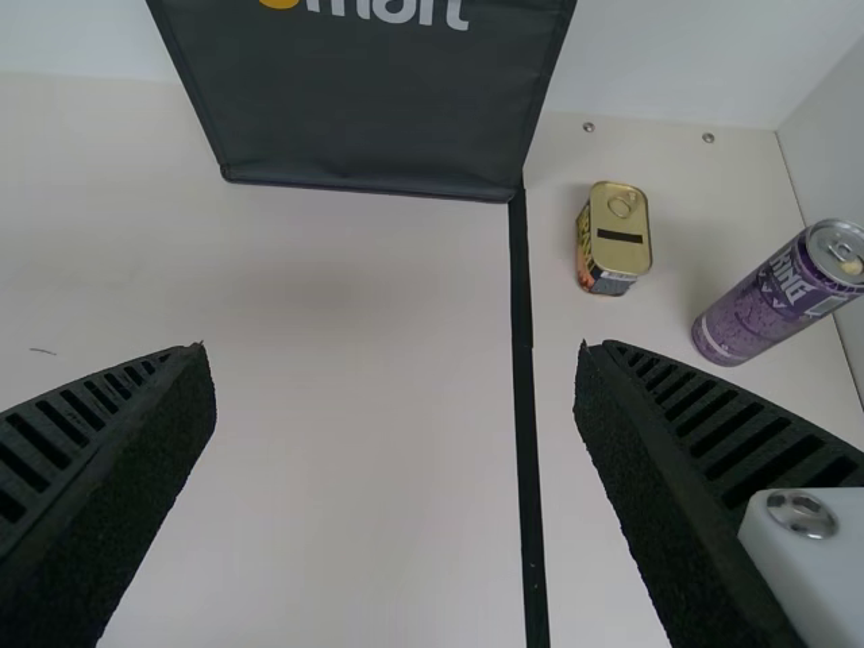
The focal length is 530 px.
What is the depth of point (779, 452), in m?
0.07
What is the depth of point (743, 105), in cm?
59.3
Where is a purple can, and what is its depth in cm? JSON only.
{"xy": [763, 311], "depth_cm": 40.4}
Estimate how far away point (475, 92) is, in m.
0.42
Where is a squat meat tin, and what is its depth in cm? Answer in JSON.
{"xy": [614, 243], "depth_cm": 47.6}
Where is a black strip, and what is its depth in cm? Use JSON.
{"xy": [525, 326], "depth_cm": 48.5}
